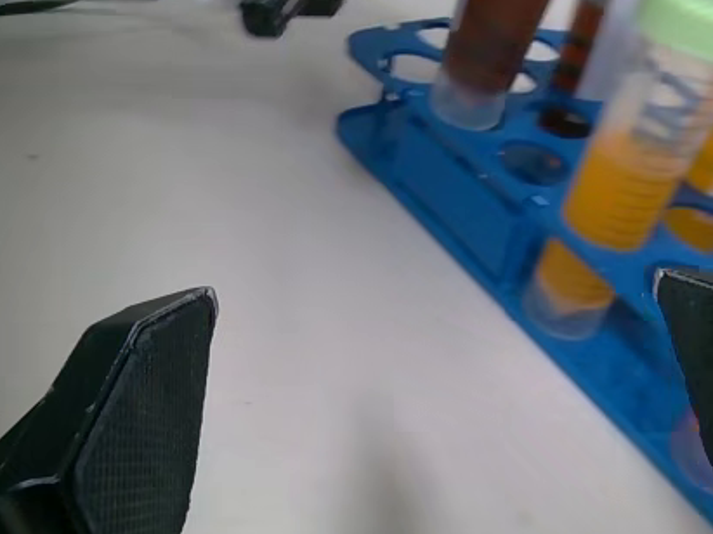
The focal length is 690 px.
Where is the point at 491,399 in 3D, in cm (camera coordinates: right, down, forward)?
(4.3, 4.2, 21.5)

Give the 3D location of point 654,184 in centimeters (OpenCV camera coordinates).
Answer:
(8.6, -2.4, 19.4)

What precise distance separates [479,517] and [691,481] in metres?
0.07

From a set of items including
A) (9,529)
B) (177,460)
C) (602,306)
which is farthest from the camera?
(602,306)

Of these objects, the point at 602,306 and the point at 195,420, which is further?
the point at 602,306

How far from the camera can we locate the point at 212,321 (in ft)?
0.36

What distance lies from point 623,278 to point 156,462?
16.0cm

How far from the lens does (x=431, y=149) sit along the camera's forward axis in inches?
9.96

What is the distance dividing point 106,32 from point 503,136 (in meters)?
0.21

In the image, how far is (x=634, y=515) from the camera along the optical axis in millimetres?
192

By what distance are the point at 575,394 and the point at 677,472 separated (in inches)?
1.53

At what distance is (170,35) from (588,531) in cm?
29.3

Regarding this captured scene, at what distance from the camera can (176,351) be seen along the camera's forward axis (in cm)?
8.9

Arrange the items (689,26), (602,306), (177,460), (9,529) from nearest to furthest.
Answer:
(9,529)
(177,460)
(689,26)
(602,306)

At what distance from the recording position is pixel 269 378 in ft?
0.68

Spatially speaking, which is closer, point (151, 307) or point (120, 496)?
point (120, 496)

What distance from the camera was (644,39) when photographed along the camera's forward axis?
176mm

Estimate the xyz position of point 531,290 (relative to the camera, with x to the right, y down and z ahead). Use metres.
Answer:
(0.060, 0.008, 0.234)

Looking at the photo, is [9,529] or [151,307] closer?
[9,529]

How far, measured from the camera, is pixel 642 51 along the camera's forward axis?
178 millimetres

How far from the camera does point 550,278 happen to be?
227 mm

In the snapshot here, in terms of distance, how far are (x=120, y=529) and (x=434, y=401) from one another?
0.15 metres

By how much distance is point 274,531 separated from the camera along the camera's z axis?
0.17m
